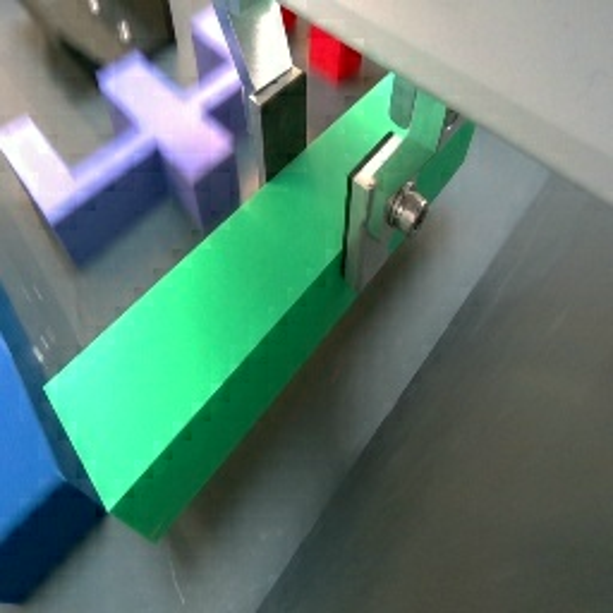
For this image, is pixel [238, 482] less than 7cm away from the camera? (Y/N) N
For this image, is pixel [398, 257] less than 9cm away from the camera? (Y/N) N
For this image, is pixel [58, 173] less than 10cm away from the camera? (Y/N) N
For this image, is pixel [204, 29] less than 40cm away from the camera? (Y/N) Y
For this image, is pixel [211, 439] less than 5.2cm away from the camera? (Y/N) N
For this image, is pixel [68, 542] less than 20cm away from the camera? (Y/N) Y
